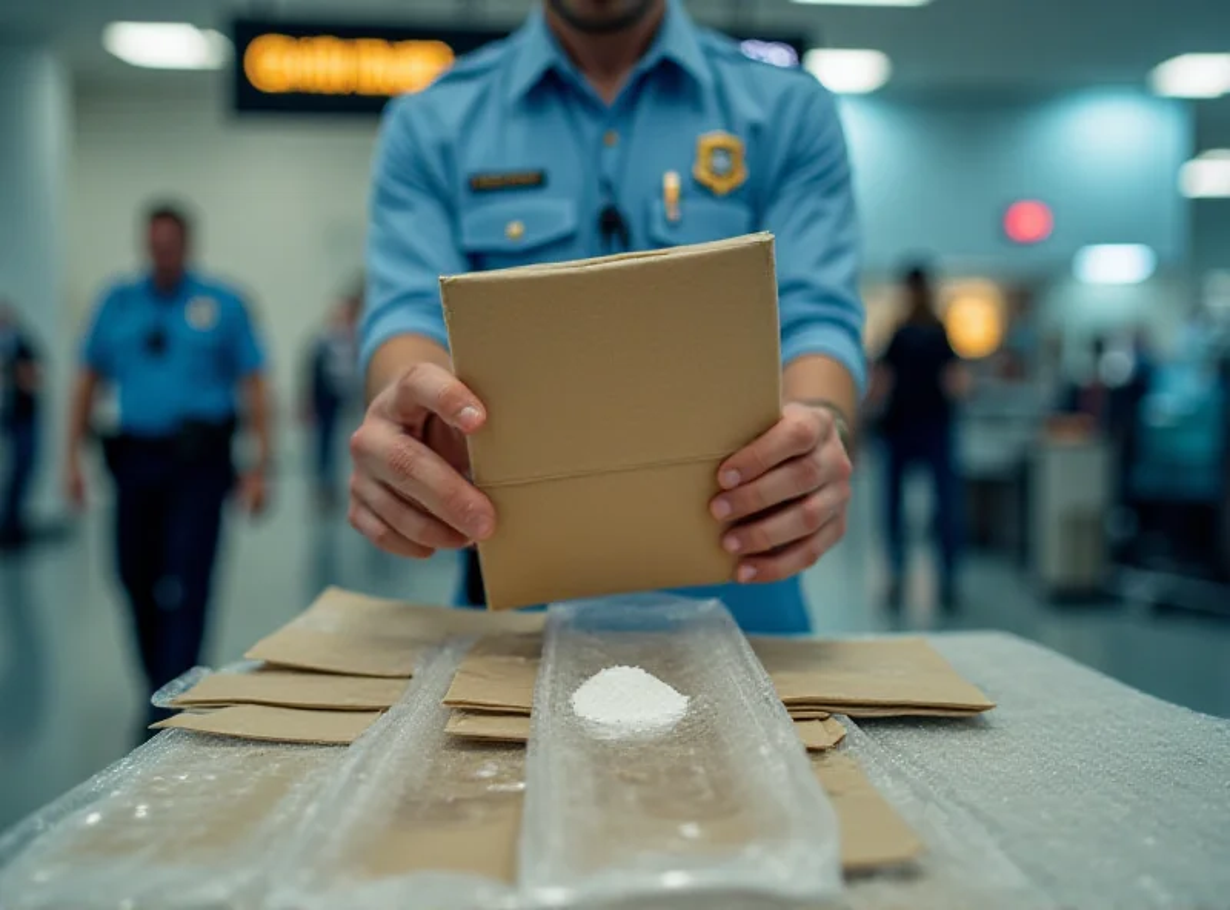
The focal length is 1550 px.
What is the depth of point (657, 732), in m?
0.997
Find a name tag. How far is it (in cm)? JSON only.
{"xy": [508, 180], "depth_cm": 141.3}
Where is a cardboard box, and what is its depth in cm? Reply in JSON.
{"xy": [615, 412], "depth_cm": 108.8}
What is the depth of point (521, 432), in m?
1.088
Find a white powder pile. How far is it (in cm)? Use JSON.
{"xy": [628, 703], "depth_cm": 101.7}
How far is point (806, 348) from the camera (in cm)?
137.6
